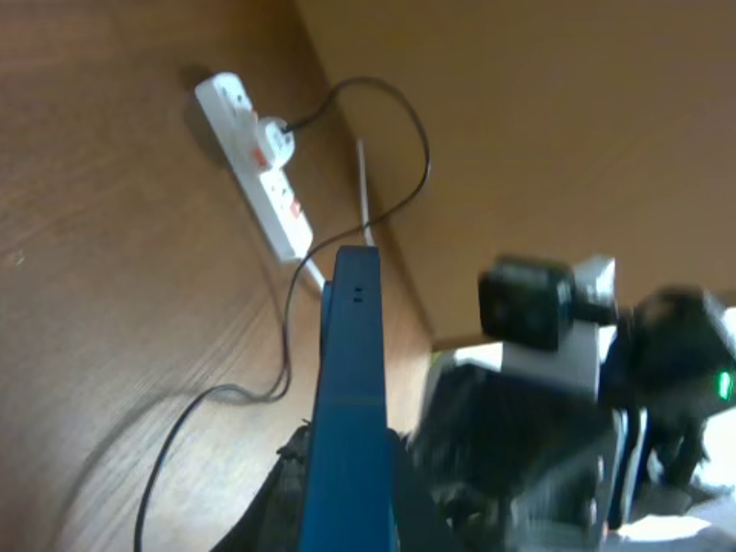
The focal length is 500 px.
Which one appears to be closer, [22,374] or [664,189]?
[22,374]

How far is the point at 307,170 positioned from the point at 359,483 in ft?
2.132

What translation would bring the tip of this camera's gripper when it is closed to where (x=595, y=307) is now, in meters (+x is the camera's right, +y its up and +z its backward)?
(0.109, 0.019, -0.139)

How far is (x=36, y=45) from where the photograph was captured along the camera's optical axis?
341mm

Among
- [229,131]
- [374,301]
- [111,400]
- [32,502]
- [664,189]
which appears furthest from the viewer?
[664,189]

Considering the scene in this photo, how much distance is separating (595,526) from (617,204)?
2.414ft

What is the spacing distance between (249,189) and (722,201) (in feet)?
2.421

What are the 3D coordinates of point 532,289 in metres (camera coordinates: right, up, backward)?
(0.079, -0.006, -0.242)

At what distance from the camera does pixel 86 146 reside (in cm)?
35.9

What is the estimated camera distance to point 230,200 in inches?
19.92

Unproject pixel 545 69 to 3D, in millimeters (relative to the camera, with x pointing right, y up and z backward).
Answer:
(272, 317, -769)

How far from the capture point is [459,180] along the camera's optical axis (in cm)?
88.2

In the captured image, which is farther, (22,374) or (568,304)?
(22,374)

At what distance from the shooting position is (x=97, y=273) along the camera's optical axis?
34.0cm

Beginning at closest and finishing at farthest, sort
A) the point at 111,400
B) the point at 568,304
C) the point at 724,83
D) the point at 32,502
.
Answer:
the point at 568,304, the point at 32,502, the point at 111,400, the point at 724,83

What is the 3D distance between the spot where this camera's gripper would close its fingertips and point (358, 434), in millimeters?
17

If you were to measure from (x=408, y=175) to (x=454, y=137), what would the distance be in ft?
0.348

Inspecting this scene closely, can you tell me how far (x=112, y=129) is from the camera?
0.386m

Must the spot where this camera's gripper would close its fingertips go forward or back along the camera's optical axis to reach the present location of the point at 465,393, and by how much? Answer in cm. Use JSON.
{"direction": "forward", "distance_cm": 15.4}

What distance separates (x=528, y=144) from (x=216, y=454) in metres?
0.679

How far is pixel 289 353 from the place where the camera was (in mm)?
533

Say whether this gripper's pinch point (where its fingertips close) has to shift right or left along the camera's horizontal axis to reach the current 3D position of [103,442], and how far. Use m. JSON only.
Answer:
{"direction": "left", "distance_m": 0.166}

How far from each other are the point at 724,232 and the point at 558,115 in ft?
1.091

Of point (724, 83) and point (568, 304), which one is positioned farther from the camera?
point (724, 83)

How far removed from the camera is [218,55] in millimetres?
557

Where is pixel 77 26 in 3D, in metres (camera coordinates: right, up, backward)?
(-0.227, 0.195, -0.380)

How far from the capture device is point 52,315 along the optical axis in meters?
0.303
